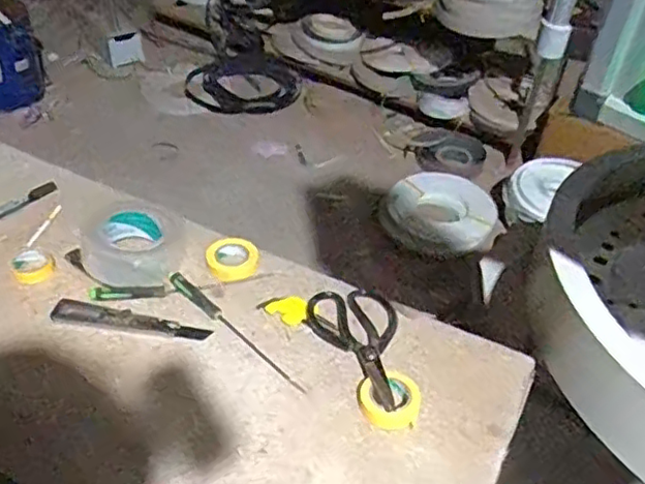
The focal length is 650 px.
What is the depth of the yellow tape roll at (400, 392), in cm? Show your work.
Opposite edges: (357, 400), (421, 400)
Real size across the view ~ 6.7 cm
Apparent size = 421 - 357 = 64 px
Distance = focal length * real size / apparent size = 650 * 6.7 / 64 = 68.0 cm
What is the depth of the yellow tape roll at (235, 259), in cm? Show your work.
Opposite edges: (204, 258), (259, 258)
Real size across the view ~ 7.1 cm
Apparent size = 259 - 204 = 55 px
Distance = focal length * real size / apparent size = 650 * 7.1 / 55 = 83.9 cm
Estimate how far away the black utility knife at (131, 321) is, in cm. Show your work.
Opposite edges: (52, 309), (212, 333)
Real size across the view ~ 18.8 cm
Apparent size = sqrt((212 - 52)**2 + (333 - 309)**2) = 162 px
Distance = focal length * real size / apparent size = 650 * 18.8 / 162 = 75.4 cm
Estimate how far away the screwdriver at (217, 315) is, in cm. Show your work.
Opposite edges: (170, 281), (306, 392)
Real size across the view ~ 20.1 cm
Apparent size = sqrt((306 - 170)**2 + (392 - 281)**2) = 176 px
Distance = focal length * real size / apparent size = 650 * 20.1 / 176 = 74.2 cm
